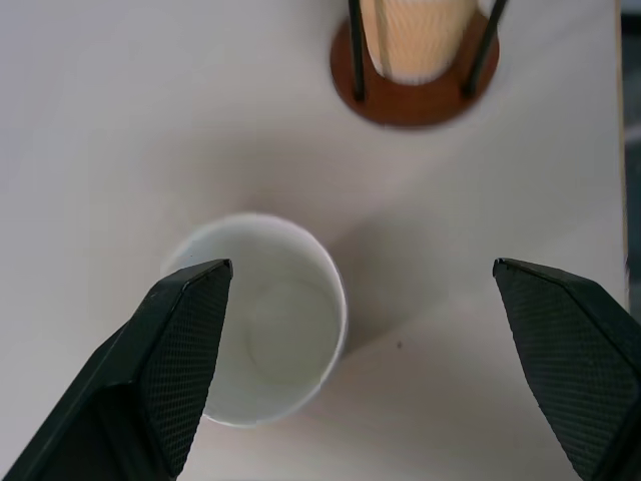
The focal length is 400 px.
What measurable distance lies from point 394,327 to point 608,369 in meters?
0.148

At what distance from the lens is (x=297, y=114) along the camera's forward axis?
24.7cm

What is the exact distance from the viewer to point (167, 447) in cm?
6.6

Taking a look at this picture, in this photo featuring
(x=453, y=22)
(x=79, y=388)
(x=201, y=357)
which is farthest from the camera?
(x=453, y=22)

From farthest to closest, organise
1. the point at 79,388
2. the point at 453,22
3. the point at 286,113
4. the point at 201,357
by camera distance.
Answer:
the point at 286,113 → the point at 453,22 → the point at 201,357 → the point at 79,388

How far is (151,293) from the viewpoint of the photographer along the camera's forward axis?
75 millimetres

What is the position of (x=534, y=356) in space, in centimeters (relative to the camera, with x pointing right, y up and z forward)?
(4.5, -2.4, 8.4)

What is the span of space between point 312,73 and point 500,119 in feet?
0.385

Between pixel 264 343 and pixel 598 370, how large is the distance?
166 mm

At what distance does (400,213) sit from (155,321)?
17.6 cm

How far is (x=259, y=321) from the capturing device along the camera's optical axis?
0.215 meters

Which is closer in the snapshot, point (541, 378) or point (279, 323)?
point (541, 378)

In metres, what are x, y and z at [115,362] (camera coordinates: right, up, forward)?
(-0.032, -0.018, 0.060)

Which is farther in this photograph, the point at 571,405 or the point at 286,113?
the point at 286,113

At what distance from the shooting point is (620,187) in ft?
0.695

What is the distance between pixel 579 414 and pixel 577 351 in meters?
0.011

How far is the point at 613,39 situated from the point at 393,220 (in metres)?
0.167

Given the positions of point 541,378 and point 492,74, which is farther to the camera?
point 492,74

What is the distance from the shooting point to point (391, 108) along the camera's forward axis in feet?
0.768

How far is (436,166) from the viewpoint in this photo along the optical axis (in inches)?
8.94

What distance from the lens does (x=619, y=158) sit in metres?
0.215

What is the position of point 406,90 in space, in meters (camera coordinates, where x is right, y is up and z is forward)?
(0.050, 0.090, 0.233)

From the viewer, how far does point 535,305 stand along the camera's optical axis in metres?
0.084
